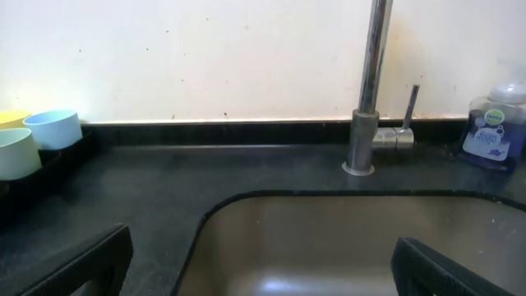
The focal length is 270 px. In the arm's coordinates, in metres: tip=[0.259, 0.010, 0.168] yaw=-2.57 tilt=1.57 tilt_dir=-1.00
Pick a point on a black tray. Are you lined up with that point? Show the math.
Black tray: pixel (25, 190)
Spot straight below the gripper: below the picture
Offset right in the picture ~ -0.328 m
Offset up in the picture ~ 0.216 m
Picture right, in the arm's axes = (cos(yaw), sin(yaw)) = (cos(-2.57), sin(-2.57)) = (-0.841, -0.541)
Picture up, in the arm's axes = (-sin(yaw), cos(yaw)) = (0.541, -0.841)
Move = offset right * picture right + offset up * picture up = -0.328 * (-0.841, -0.541) + 0.216 * (0.541, -0.841) = (0.393, -0.004) m
Goal = tip + move = (0.259, 0.010) + (0.393, -0.004) = (0.652, 0.006) m
Distance to move = sqrt(0.393**2 + (-0.004)**2) = 0.393 m
Lined up (within 0.02 m)? 0.393 >= 0.02, so no
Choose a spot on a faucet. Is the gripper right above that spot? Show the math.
Faucet: pixel (371, 138)
Spot straight below the gripper: below the picture
Offset right in the picture ~ 0.147 m
Offset up in the picture ~ 0.281 m
Picture right, in the arm's axes = (cos(yaw), sin(yaw)) = (cos(-2.57), sin(-2.57)) = (-0.841, -0.541)
Picture up, in the arm's axes = (-sin(yaw), cos(yaw)) = (0.541, -0.841)
Move = offset right * picture right + offset up * picture up = 0.147 * (-0.841, -0.541) + 0.281 * (0.541, -0.841) = (0.028, -0.316) m
Goal = tip + move = (0.259, 0.010) + (0.028, -0.316) = (0.287, -0.306) m
Distance to move = sqrt(0.028**2 + (-0.316)**2) = 0.317 m
Lined up (within 0.02 m)? 0.317 >= 0.02, so no
